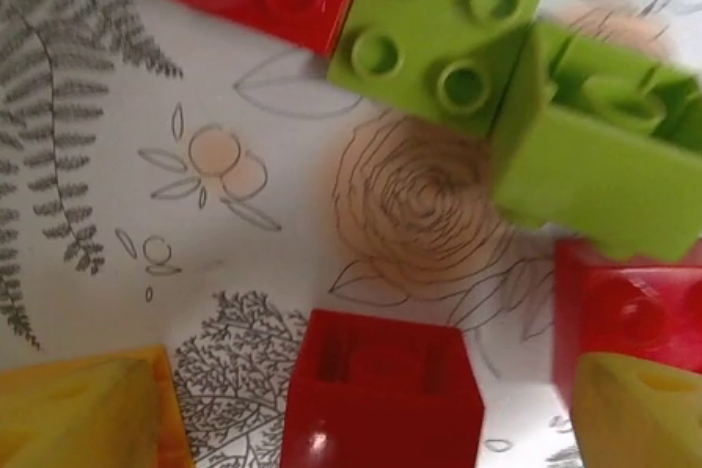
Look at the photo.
I need the offset from my fingertips to the red brick seen at <379, 429> along my own left/right, up/down and forward/back axes. Answer in meters. -> right: 0.002 meters, down: 0.007 meters, back: 0.003 meters
